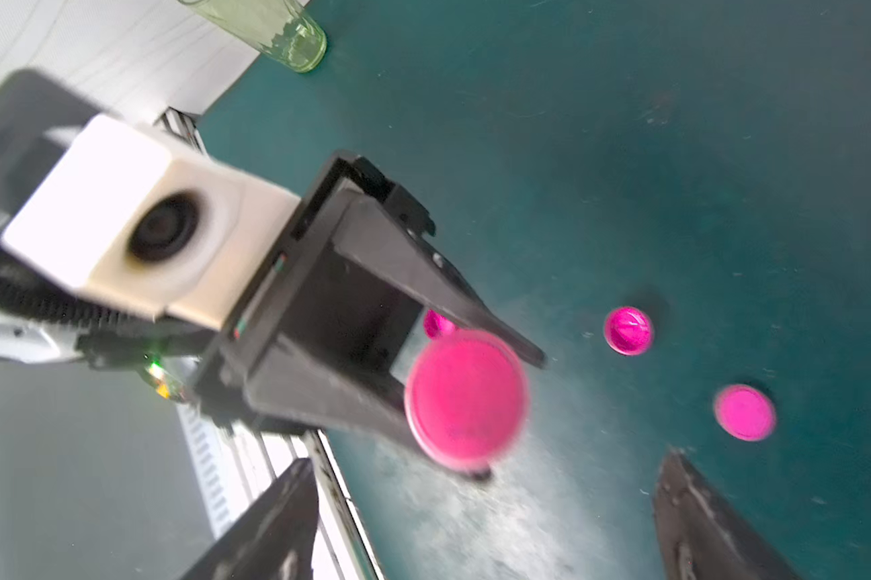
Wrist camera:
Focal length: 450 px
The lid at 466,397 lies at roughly 11.7 cm from the camera.
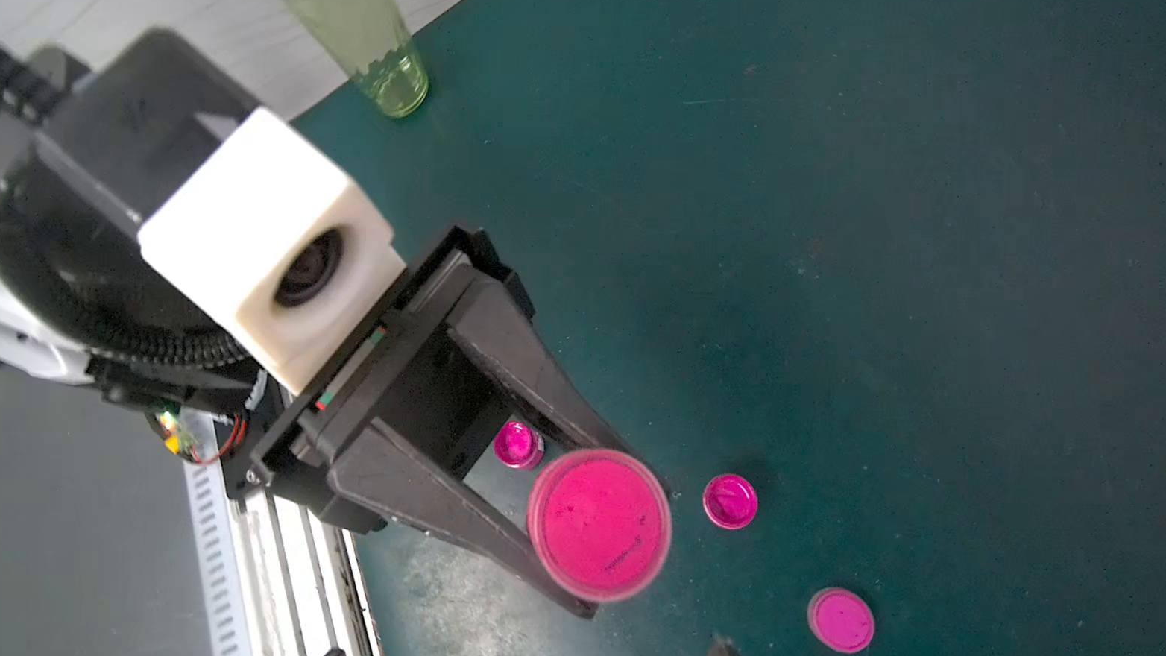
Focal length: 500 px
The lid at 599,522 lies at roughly 11.6 cm from the camera.
